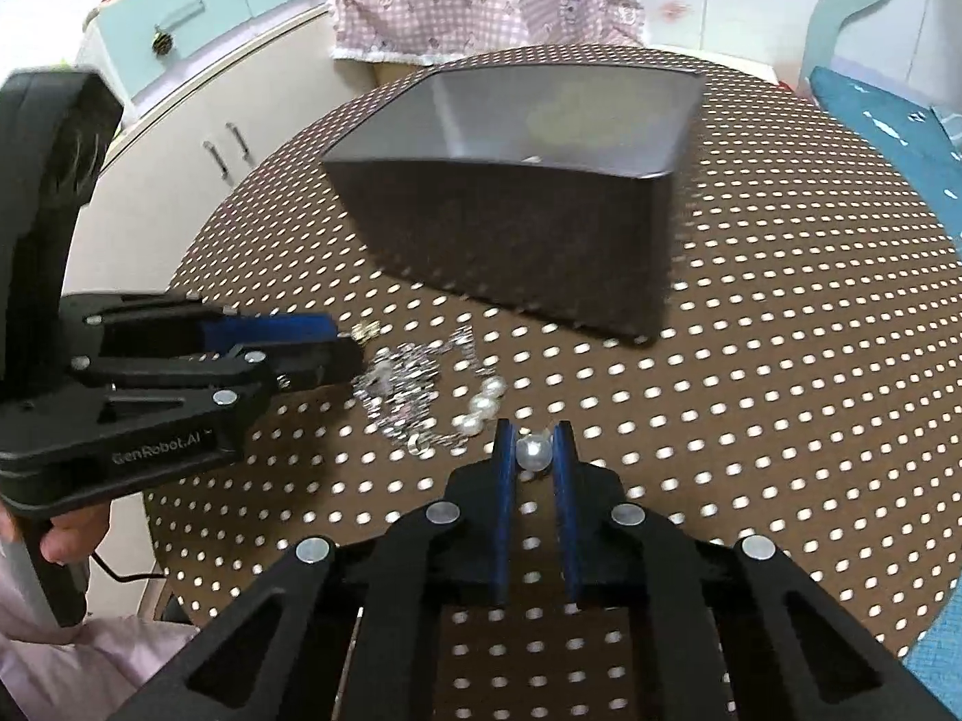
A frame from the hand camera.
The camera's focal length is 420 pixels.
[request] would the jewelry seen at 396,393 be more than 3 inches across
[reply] nope
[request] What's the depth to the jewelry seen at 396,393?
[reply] about 6 inches
